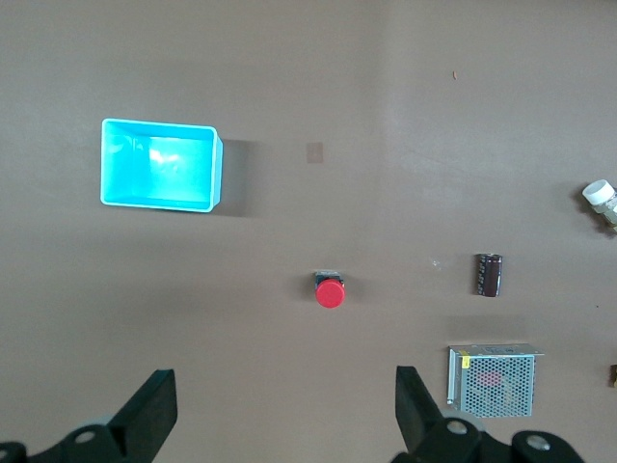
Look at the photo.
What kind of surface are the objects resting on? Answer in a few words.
A plain, greyish-beige flat surface
In this picture, how far from the camera is the point at (330, 291) in mm? No need to be exact. Digits only.
493
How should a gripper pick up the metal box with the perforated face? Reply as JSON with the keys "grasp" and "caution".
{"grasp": "close the jaws on two opposite sides of the casing", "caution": "keep a firm hold, as it may be heavy, and don't poke anything through the holes"}
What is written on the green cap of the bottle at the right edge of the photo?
The cap of the bottle at the right edge is white, not green, and no writing can be made out on it.
